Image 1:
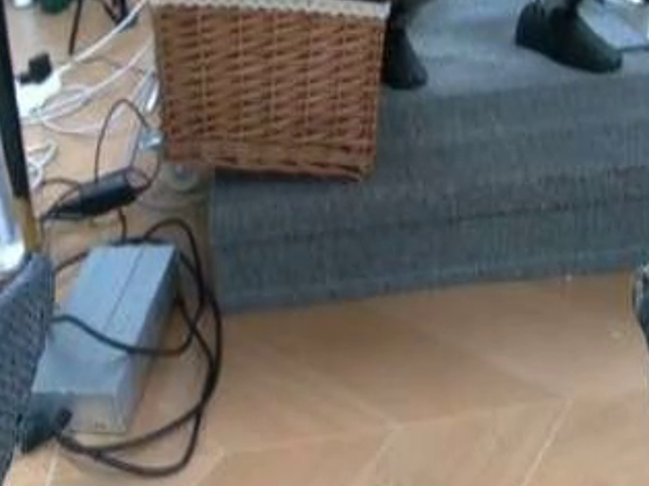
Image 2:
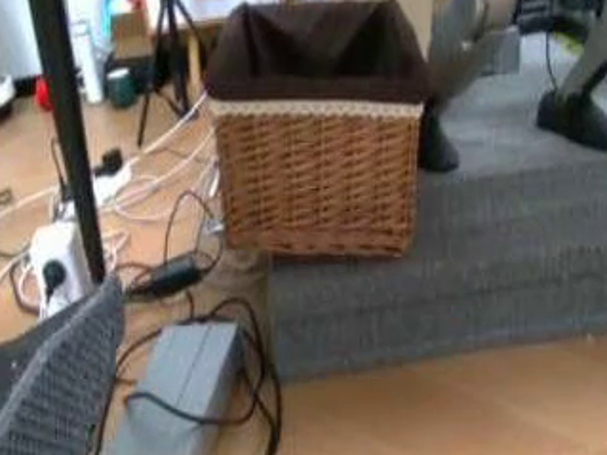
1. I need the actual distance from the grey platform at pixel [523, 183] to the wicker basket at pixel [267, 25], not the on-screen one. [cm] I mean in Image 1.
Roughly 36.7 centimetres in a straight line.
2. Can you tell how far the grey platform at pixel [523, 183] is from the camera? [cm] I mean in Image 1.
Roughly 89.8 centimetres from the viewpoint.
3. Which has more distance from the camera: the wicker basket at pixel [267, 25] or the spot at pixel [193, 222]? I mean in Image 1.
I think the spot at pixel [193, 222].
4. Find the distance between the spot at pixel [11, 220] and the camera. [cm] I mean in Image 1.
102.9 centimetres, roughly.
